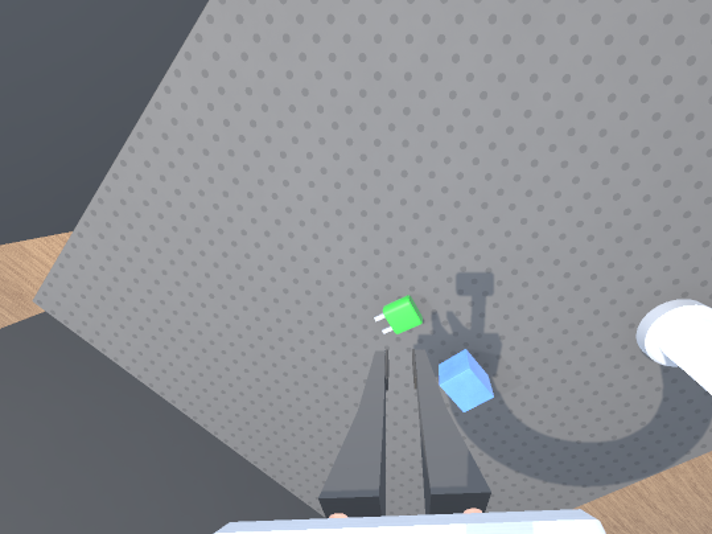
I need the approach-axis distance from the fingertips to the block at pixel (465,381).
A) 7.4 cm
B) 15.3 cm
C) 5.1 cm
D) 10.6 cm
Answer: B
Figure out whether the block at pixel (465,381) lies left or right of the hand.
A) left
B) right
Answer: B
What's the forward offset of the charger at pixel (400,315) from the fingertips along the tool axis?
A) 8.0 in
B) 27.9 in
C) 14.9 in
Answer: A
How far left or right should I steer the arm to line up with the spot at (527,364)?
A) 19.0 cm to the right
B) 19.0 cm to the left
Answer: A
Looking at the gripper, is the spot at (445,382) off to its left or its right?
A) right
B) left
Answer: A
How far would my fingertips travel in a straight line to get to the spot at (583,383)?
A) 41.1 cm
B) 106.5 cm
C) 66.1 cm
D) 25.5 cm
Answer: A
